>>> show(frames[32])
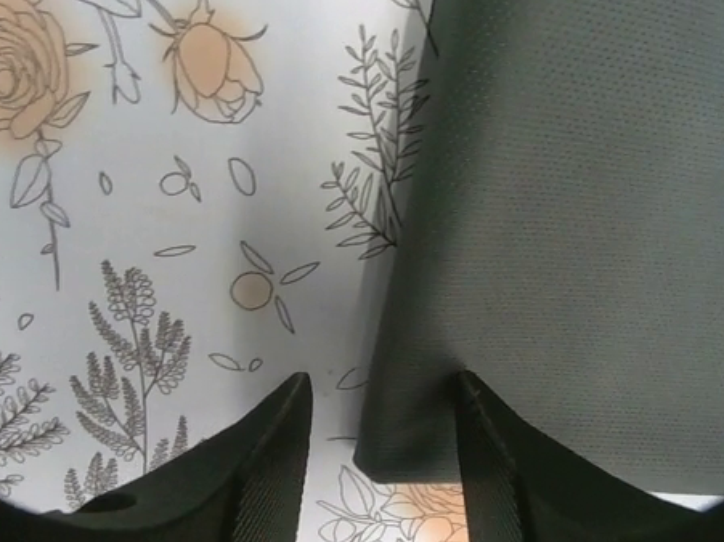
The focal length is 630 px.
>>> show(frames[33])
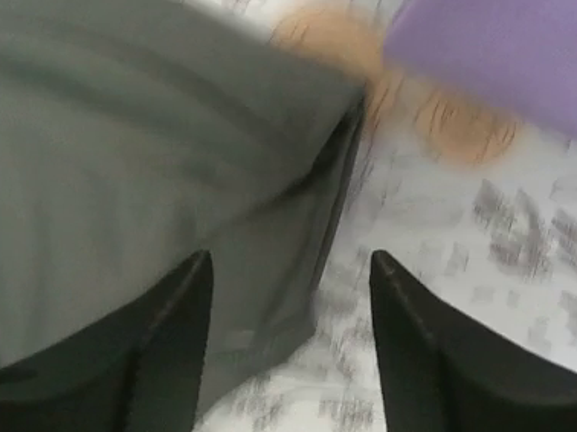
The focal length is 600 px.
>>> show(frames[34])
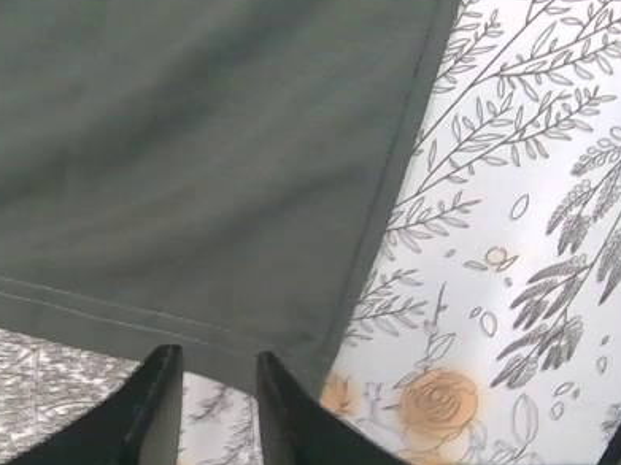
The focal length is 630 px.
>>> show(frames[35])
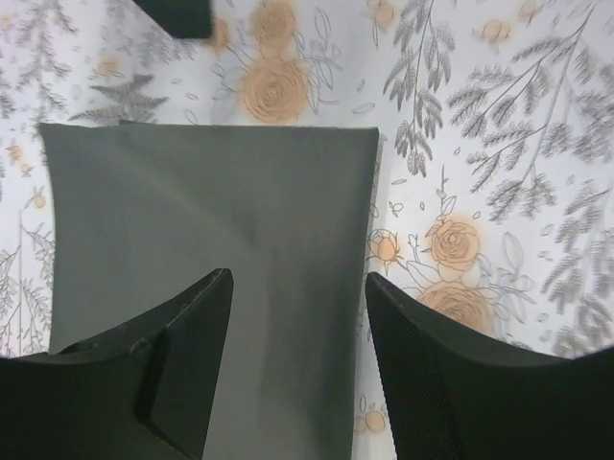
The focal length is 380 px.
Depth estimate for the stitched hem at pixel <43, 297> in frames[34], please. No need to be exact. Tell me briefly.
About 20 cm from the camera.
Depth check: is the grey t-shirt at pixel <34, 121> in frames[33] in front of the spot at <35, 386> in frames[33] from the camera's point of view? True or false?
false
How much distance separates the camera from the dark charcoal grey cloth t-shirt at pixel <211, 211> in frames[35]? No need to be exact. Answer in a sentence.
I'd say 24 cm.
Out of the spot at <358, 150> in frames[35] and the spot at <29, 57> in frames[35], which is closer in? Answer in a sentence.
It looks like the spot at <358, 150> in frames[35] is nearer.
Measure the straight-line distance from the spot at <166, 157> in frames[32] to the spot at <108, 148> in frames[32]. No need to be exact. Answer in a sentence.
That's roughly 1 cm.
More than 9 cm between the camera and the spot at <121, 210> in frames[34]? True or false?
true
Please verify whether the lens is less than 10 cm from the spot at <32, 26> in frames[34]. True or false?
false
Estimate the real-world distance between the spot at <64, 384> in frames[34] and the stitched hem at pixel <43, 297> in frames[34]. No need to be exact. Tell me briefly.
~4 cm
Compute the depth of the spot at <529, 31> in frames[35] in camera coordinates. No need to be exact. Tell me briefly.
About 20 cm from the camera.
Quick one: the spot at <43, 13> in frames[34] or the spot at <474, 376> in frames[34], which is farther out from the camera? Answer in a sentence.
The spot at <474, 376> in frames[34] is deeper.
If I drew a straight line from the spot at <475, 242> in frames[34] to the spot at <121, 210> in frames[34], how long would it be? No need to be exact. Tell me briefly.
11 cm
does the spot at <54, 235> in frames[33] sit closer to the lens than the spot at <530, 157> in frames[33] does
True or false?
false
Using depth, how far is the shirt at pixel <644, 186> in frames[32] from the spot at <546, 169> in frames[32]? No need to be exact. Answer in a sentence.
I'd say 2 cm.
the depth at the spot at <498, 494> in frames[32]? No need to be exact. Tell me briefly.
Somewhere near 9 cm.
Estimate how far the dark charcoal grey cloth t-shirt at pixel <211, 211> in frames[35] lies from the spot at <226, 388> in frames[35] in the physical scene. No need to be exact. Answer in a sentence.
They're about 11 cm apart.
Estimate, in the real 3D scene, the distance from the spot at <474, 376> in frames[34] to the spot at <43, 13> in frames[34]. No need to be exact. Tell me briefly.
Straight line: 18 cm.
